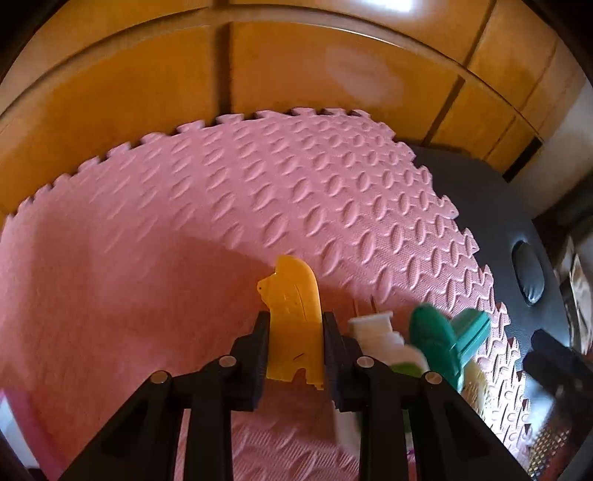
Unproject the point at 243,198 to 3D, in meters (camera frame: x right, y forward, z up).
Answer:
(-0.039, 0.166, 0.046)

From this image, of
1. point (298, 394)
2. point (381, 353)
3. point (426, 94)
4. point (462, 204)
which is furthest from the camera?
point (426, 94)

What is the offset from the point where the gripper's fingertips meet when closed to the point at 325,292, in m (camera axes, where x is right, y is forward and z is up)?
(0.020, 0.014, 0.013)

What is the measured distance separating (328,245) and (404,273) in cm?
6.4

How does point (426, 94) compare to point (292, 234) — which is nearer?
point (292, 234)

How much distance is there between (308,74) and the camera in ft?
0.658

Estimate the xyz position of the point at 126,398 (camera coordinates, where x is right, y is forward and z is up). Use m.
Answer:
(-0.105, 0.092, -0.087)

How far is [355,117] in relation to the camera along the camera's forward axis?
25.4cm

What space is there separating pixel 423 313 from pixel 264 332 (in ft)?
0.305

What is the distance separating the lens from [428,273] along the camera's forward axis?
164 millimetres

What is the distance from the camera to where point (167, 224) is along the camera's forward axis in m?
0.147

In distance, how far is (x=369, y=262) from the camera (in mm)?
159

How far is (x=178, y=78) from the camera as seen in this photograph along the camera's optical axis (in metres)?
0.153

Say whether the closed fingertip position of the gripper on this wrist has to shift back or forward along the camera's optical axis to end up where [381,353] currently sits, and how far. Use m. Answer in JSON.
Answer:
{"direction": "back", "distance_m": 0.037}

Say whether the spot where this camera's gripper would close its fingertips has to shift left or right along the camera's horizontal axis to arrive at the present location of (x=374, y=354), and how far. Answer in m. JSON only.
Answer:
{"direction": "right", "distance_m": 0.037}

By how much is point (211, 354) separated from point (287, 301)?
0.057 m

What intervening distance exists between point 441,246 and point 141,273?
245mm

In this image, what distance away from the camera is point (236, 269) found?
14.2cm

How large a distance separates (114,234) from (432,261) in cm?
26.2

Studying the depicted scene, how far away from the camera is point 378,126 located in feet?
0.835

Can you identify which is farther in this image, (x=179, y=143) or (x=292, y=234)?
(x=179, y=143)

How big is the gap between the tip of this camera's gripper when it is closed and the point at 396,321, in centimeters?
7.1

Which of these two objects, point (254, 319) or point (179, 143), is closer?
point (254, 319)

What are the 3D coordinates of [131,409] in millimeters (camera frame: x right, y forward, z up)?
(-51, 45, -48)

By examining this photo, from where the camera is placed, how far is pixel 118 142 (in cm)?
17.7

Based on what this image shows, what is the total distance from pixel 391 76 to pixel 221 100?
0.231 m

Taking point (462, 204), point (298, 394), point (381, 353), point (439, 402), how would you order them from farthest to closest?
point (462, 204), point (298, 394), point (381, 353), point (439, 402)
